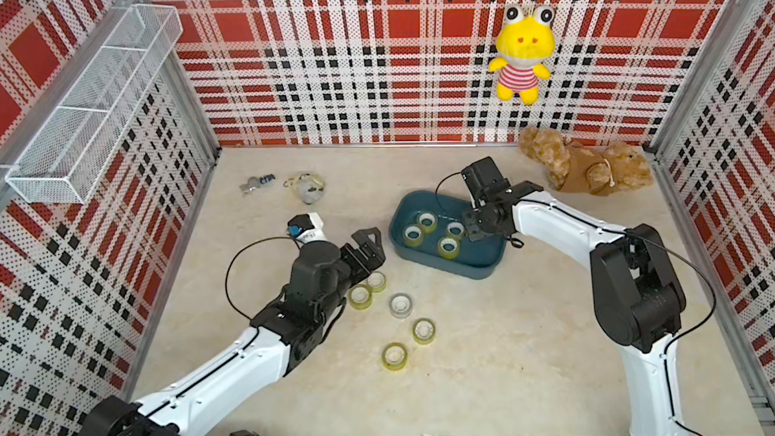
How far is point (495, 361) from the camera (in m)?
0.889
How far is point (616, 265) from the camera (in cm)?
55.9
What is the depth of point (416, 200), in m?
1.057
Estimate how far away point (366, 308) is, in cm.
95.2
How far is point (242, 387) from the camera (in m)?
0.531
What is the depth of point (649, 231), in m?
0.583
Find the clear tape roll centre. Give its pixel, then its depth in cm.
(400, 305), 95.3 cm
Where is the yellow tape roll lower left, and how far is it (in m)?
(394, 357), 0.890 m
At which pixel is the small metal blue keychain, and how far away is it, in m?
(253, 184), 1.145 m
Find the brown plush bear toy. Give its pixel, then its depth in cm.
(568, 168), 107.9 cm
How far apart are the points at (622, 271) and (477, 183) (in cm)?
32.7
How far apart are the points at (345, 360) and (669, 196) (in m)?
0.866
